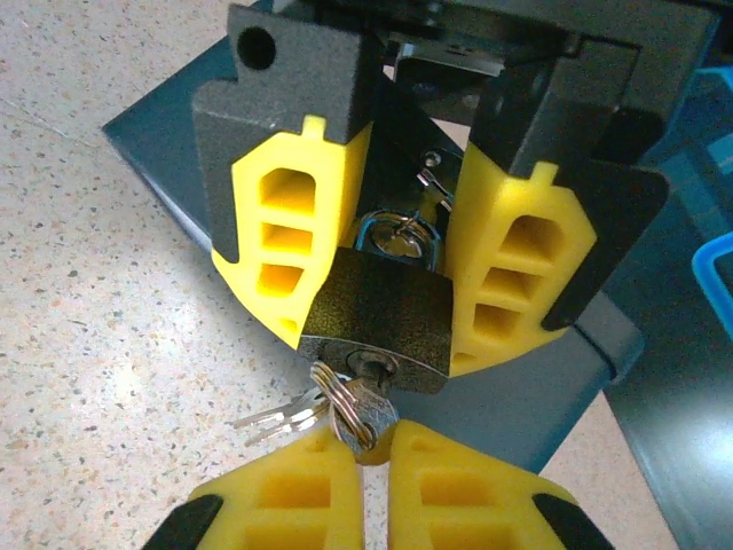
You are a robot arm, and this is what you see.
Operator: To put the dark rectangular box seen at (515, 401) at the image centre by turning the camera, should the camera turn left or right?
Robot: right
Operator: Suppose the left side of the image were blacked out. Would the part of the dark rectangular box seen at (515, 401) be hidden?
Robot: no
